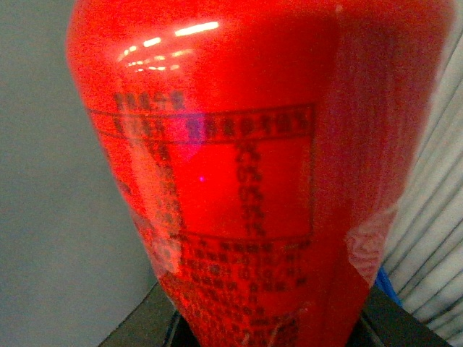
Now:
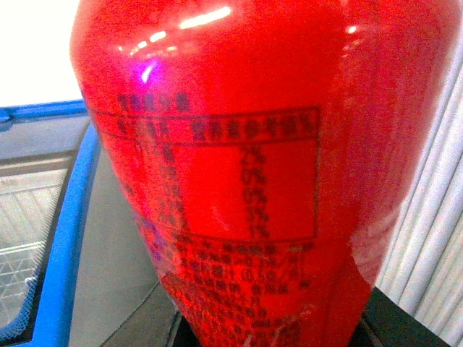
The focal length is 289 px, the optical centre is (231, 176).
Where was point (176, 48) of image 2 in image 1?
moved
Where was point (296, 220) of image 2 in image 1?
moved
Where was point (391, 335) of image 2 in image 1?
on the gripper
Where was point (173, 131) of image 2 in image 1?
moved
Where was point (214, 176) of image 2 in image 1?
moved
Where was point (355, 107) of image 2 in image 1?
moved
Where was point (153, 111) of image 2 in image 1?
moved
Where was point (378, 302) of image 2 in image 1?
on the gripper
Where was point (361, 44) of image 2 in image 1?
moved
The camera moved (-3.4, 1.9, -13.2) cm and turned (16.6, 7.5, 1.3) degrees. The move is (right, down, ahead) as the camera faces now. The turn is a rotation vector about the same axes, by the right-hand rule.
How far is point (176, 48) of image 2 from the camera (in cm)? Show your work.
Match in image 1: it moved, so can't triangulate
Estimated depth ≈ 4.5 cm
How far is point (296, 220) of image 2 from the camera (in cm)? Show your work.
Match in image 1: it moved, so can't triangulate
Estimated depth ≈ 5.1 cm
